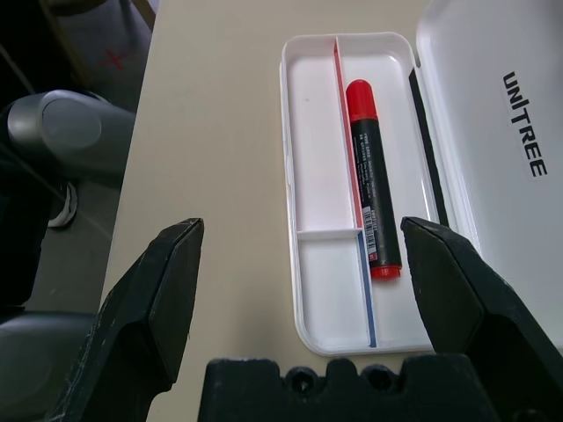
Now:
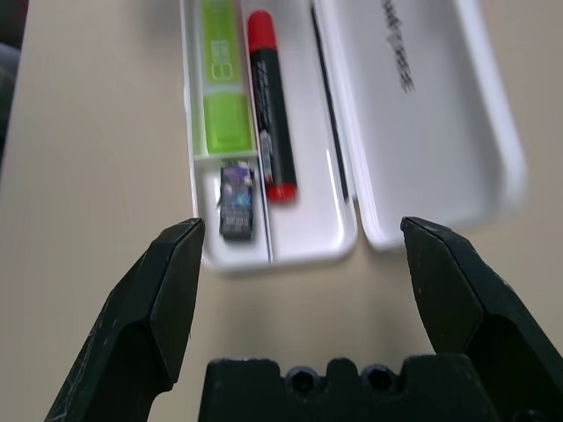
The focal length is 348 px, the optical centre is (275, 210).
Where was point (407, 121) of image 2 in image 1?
[539, 208]
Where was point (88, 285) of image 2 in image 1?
[189, 355]
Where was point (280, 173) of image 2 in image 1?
[384, 250]
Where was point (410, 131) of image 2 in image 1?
[543, 219]
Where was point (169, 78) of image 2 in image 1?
[269, 147]
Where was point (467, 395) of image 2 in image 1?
on the gripper
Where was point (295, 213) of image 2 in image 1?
[399, 292]
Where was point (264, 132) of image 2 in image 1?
[367, 207]
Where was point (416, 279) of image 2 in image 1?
on the gripper
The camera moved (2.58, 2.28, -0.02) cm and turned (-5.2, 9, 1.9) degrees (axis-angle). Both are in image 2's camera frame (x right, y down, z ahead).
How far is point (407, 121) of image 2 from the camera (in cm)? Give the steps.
Match in image 1: (539, 208)
Lens distortion: small
Corrected for the turn = (539, 208) rotated by (5.2, -9, -1.9) degrees = (462, 171)
Disparity in x = 462 - 407 = 55 px
Pixels from centre = 462 - 275 = 187 px
Depth = (focal length * move right - pixels from centre * move ahead) / disparity = (348 * 2.58 - 187 * (-0.02)) / 55 = (897.84 - (-3.74)) / 55 = 901.58 / 55 = 16.4 cm
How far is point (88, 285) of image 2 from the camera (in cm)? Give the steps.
Match in image 1: (189, 355)
Lens distortion: small
Corrected for the turn = (189, 355) rotated by (5.2, -9, -1.9) degrees = (137, 329)
Disparity in x = 137 - 88 = 49 px
Pixels from centre = 137 - 275 = -138 px
Depth = (focal length * move right - pixels from centre * move ahead) / disparity = (348 * 2.58 - (-138) * (-0.02)) / 49 = (897.84 - 2.76) / 49 = 895.08 / 49 = 18.3 cm
